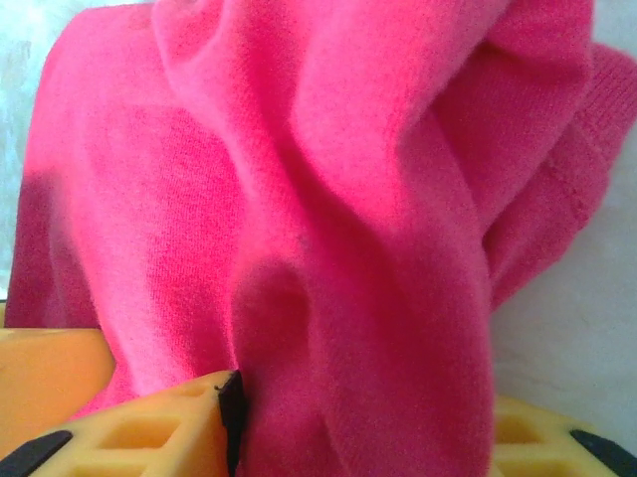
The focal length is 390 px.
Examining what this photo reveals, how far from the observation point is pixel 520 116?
0.07 m

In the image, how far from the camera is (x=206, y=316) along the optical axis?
96 mm

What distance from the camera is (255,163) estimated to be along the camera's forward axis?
7.8 cm

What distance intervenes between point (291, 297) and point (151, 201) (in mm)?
51

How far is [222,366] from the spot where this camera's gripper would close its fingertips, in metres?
0.03

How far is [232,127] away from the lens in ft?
0.27

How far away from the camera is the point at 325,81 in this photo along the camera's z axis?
0.07 m

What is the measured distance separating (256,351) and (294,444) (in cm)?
2.0

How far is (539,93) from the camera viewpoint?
0.07 metres

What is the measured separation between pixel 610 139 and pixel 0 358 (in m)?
0.14

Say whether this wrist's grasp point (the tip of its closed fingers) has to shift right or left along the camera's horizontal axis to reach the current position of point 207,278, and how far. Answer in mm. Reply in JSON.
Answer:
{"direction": "left", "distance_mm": 28}

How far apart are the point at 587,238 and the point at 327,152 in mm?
52

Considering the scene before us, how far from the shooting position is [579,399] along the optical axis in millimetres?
74

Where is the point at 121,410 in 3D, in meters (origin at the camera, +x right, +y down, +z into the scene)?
(-0.036, 0.031, 0.071)

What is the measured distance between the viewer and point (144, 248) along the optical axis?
0.10 meters

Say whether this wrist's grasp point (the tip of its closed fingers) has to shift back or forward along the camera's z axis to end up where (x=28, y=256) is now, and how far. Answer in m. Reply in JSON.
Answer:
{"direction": "forward", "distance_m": 0.042}

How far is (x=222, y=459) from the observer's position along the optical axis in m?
0.08

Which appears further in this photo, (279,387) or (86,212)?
(86,212)

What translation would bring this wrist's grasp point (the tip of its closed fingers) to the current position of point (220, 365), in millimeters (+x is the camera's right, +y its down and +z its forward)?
(-25, -5, 2)

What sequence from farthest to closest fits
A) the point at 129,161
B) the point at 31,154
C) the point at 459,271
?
the point at 31,154
the point at 129,161
the point at 459,271

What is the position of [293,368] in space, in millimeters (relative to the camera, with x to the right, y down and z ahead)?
(-5, 25, 77)

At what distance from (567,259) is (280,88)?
6.6 centimetres

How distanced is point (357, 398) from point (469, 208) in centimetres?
3.8

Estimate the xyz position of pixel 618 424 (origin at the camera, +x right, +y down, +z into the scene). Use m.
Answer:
(0.055, 0.033, 0.071)

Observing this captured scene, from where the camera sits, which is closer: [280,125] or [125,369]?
[280,125]

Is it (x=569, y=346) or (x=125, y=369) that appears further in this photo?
(x=125, y=369)

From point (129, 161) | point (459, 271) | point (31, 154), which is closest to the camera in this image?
point (459, 271)
